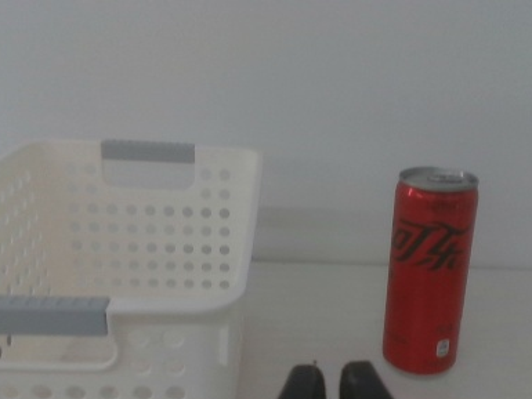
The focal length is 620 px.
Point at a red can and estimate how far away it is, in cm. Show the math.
Pixel: (430, 271)
Edges: (417, 373), (439, 168)
Size in the image = √((439 − 417)² + (373 − 168)²) = 206 px
Real size ≈ 14.9 cm
Distance = focal length × real size ÷ size in the image = 620 × 14.9 ÷ 206 = 44.8 cm
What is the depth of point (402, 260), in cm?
43.1
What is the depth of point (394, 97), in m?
0.59
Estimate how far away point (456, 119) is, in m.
0.60
